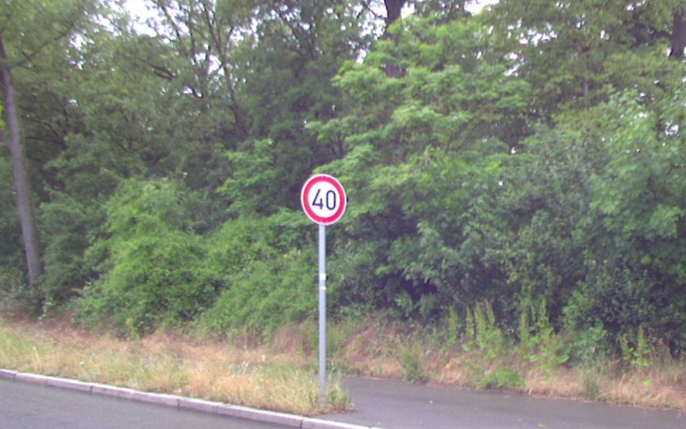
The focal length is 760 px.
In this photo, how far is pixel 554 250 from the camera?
1292 cm

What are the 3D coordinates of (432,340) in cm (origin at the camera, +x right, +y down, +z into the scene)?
(171, 233, 1419)

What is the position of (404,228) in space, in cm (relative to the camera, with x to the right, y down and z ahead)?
(131, 30, 1589)

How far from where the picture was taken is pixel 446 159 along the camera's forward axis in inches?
660

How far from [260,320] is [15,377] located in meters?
6.08

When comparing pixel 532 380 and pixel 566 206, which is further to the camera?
pixel 566 206

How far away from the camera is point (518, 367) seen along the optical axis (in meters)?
12.2

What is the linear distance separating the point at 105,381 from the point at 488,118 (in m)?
11.6

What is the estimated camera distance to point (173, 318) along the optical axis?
67.6ft

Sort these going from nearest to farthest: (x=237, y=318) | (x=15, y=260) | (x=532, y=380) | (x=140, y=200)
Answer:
(x=532, y=380)
(x=237, y=318)
(x=140, y=200)
(x=15, y=260)

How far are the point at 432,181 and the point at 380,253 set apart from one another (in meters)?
2.01

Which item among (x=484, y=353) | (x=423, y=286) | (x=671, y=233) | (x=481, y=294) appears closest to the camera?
(x=671, y=233)

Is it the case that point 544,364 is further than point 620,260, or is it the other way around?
point 620,260

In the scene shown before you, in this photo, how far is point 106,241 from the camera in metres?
27.7

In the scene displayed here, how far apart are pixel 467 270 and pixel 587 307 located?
227cm

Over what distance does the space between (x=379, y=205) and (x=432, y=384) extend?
4.26 metres

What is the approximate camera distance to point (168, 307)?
69.0 ft

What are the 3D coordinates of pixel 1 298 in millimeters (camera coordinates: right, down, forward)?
(-12229, 2979, 28524)

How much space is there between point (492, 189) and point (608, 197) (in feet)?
9.50

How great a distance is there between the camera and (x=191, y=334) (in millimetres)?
19648

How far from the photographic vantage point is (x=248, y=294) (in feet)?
62.4

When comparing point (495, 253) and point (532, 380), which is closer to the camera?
point (532, 380)

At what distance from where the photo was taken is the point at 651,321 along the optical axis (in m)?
11.8
